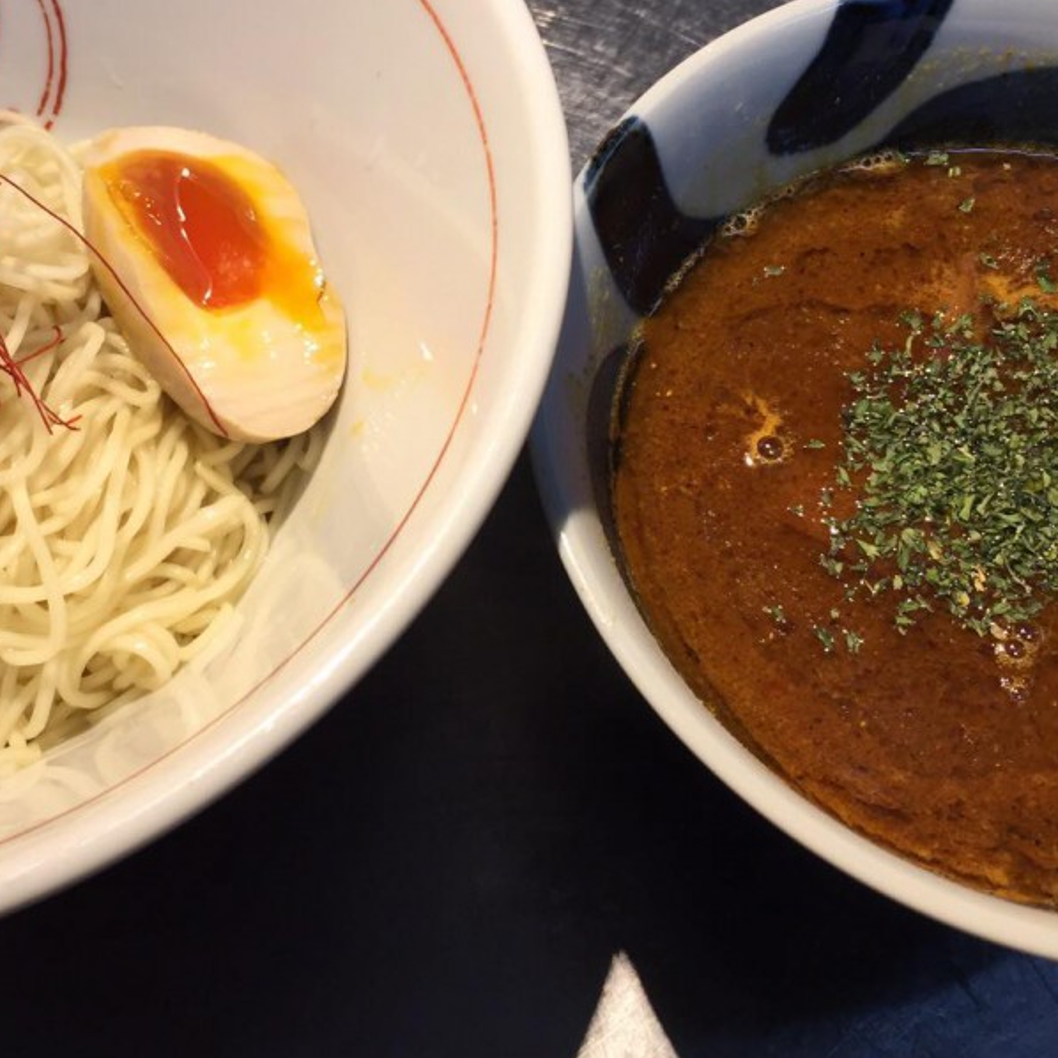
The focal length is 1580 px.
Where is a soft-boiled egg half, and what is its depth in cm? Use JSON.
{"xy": [214, 278], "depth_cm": 23.9}
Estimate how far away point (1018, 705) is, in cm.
22.5
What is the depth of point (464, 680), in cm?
26.1
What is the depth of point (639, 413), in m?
0.244
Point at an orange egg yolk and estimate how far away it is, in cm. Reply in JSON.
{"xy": [204, 229], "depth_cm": 24.1}
